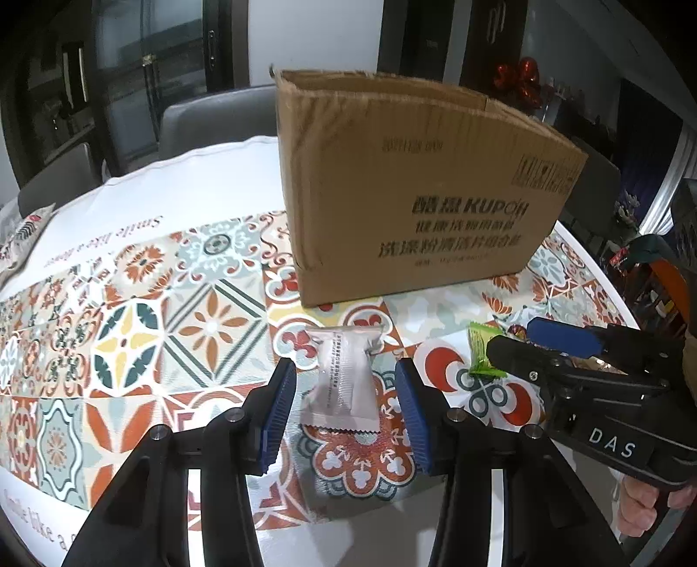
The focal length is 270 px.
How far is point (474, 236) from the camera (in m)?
0.174
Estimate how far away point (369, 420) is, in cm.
14.7
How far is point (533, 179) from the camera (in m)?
0.137
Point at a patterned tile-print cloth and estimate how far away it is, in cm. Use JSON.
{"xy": [165, 329], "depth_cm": 18.0}
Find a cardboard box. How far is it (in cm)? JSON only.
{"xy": [412, 184], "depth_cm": 12.8}
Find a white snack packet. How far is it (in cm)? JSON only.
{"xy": [342, 400], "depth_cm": 14.6}
